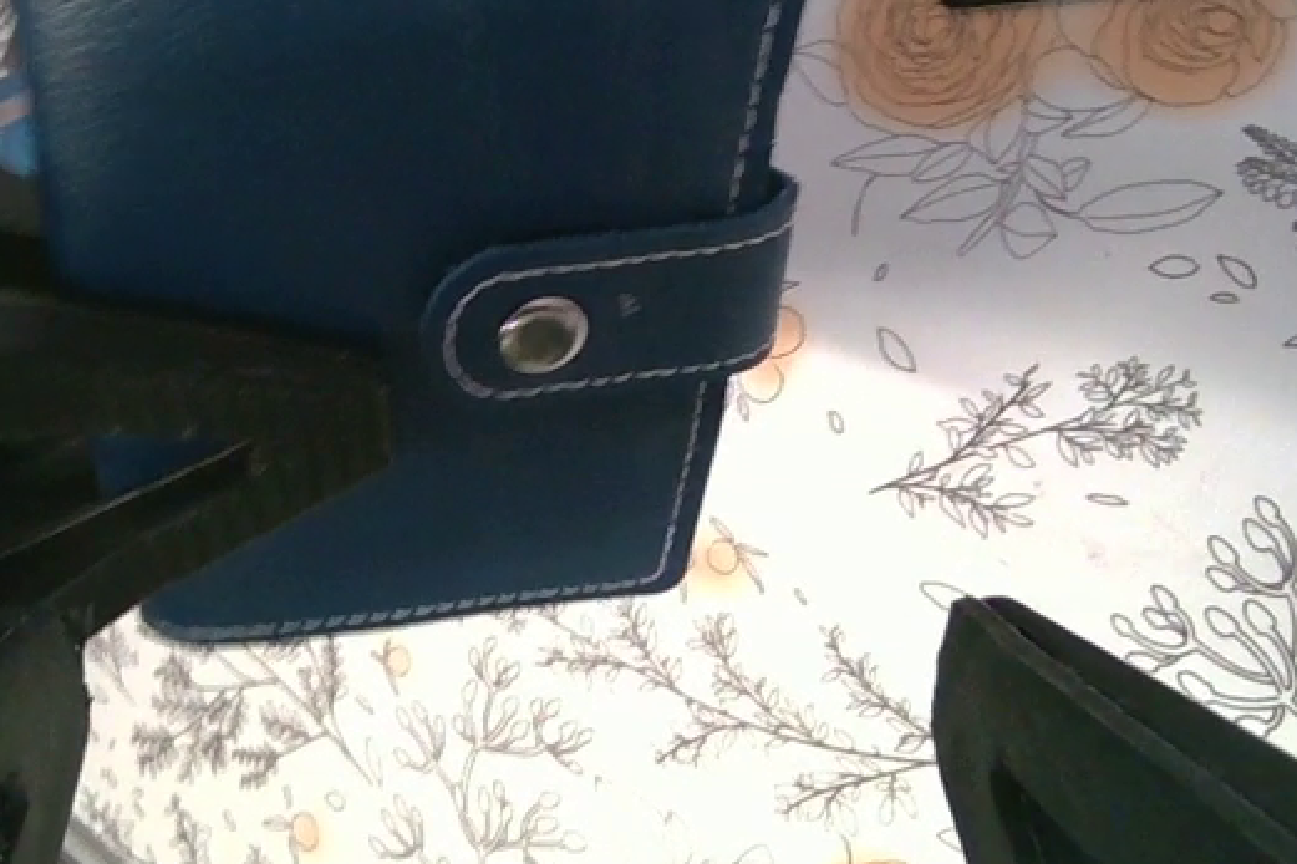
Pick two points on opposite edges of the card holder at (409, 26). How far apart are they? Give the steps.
Physical span ≈ 7.9 cm
Opposite edges: (48, 222), (790, 222)
Apparent span = 790 - 48 = 742 px
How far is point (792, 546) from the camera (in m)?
0.21
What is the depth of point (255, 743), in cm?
28.1
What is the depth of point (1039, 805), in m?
0.08
